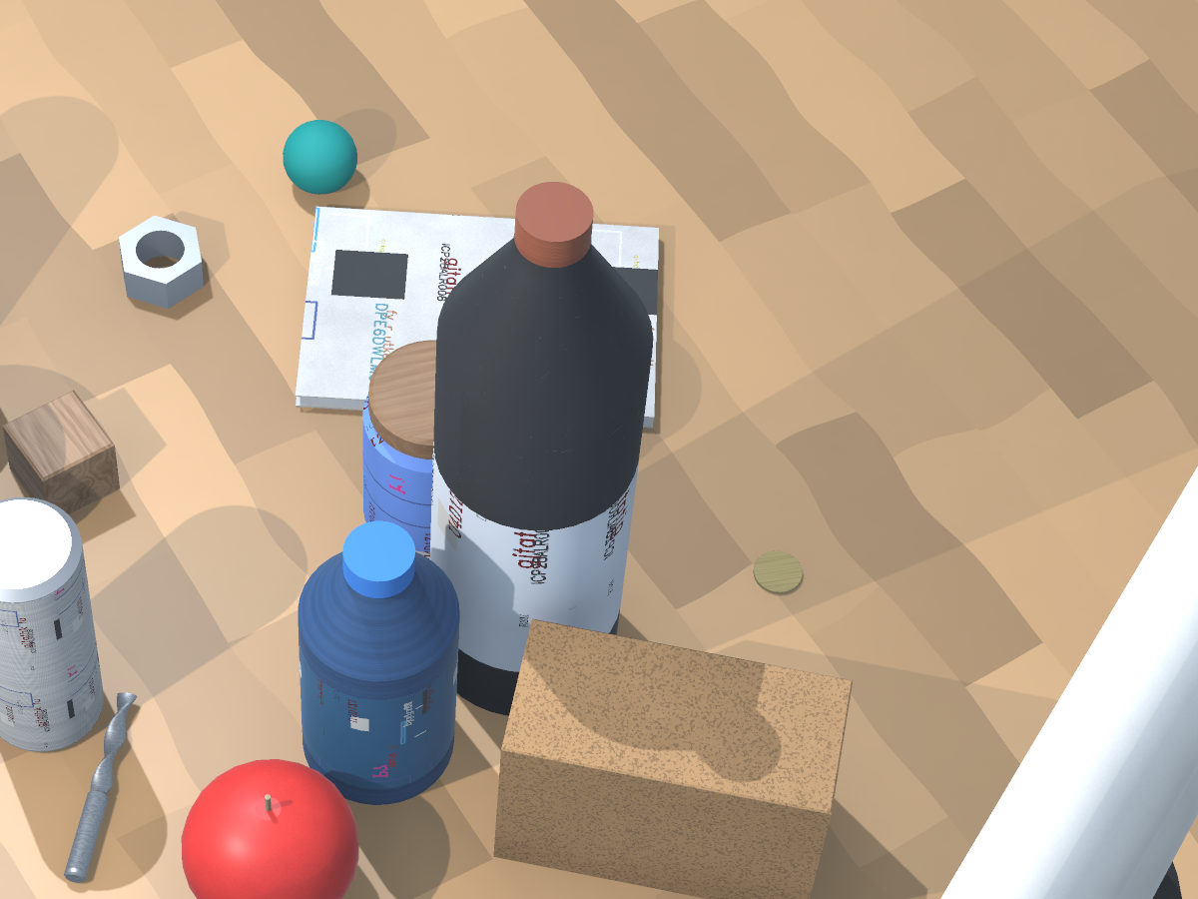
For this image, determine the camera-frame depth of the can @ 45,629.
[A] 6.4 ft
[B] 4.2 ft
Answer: B
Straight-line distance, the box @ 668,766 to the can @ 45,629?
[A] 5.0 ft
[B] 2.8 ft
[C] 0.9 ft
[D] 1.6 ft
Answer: C
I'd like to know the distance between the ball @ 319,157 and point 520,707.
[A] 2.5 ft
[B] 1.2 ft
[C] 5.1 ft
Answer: B
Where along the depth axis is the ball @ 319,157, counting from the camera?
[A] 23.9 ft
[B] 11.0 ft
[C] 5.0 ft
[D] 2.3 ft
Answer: C
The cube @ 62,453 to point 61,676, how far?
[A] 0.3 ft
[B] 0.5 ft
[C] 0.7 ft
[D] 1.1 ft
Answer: B
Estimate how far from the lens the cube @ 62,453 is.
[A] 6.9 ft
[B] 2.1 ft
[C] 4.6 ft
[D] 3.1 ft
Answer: C
